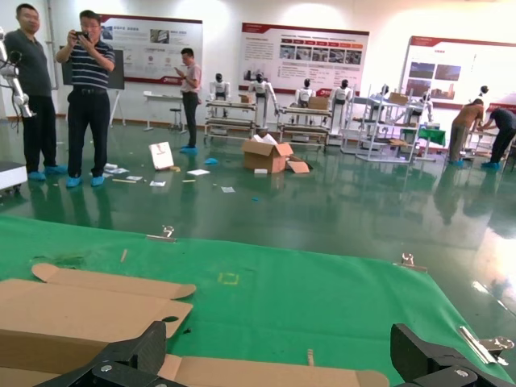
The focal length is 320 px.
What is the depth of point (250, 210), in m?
3.21
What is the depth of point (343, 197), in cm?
353.6
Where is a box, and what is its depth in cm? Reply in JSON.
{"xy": [260, 155], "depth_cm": 439.0}
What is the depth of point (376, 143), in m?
5.38
